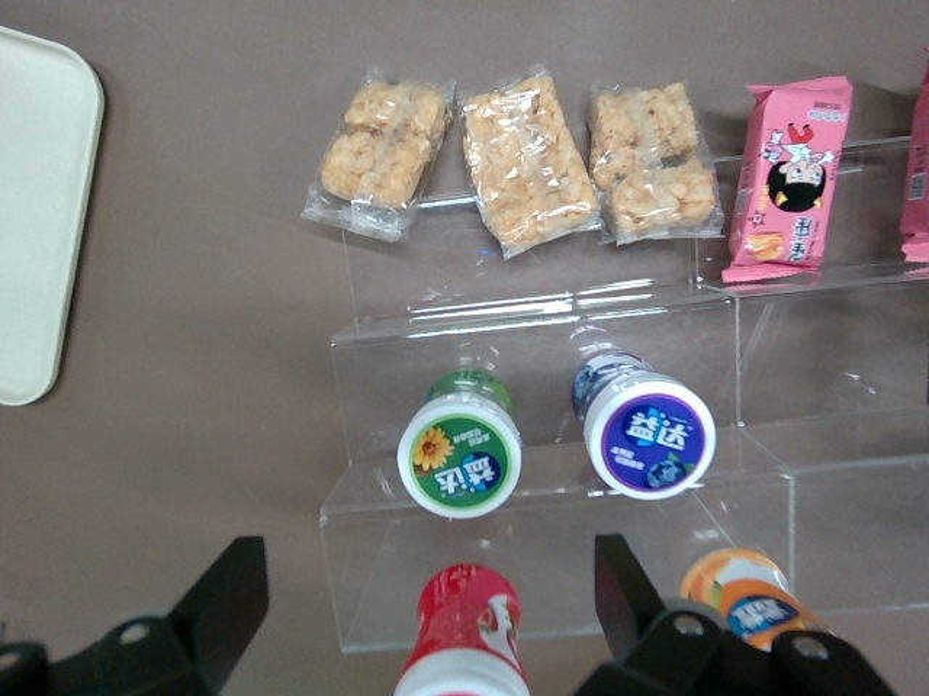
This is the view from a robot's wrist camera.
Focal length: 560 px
<question>If the blue-lidded bottle @ (646, 432) were nudged slightly leftward in the image, would it get farther sideways from the green gum?</question>
<answer>no</answer>
<question>If one sentence says the orange-lidded bottle @ (745, 601) is not left of centre and another says the orange-lidded bottle @ (745, 601) is not right of centre, which sentence is correct, the second or the first?</question>
<answer>the first</answer>
<question>When the green gum is pulled away from the blue-lidded bottle @ (646, 432), which side of the green gum goes first, left or right?</question>
<answer>left</answer>
<question>Scanning the photo from right to left, which object comes up first: the red bottle @ (462, 631) or the orange-lidded bottle @ (745, 601)?</question>
<answer>the orange-lidded bottle</answer>
<question>If you read the image row by row starting at the top edge, which of the green gum or the orange-lidded bottle @ (745, 601) comes up first?</question>
<answer>the green gum</answer>
<question>Viewed upside down, would the blue-lidded bottle @ (646, 432) look higher in the photo than the red bottle @ (462, 631)?</question>
<answer>no</answer>
